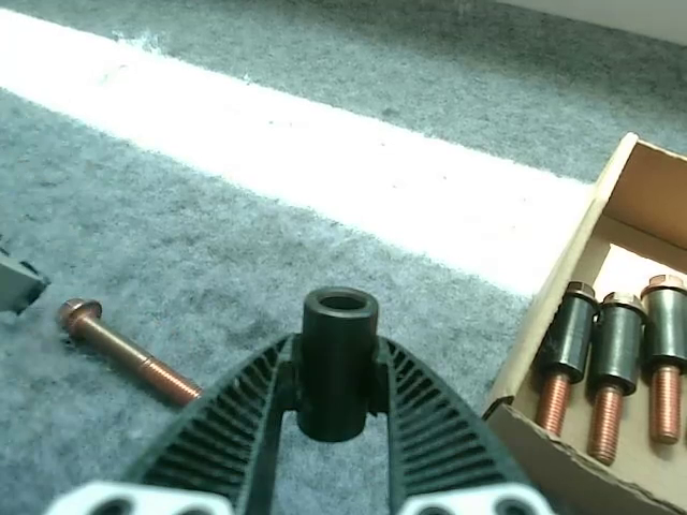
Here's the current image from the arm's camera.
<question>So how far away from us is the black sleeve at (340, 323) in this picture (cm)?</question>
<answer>11.9 centimetres</answer>
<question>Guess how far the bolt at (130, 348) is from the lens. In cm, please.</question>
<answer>20.2 centimetres</answer>
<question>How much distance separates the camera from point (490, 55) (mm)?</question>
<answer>353 millimetres</answer>
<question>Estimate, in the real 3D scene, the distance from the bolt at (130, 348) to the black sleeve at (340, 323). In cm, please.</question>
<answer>12.4 centimetres</answer>
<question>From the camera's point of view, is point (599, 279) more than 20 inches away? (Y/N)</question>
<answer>N</answer>
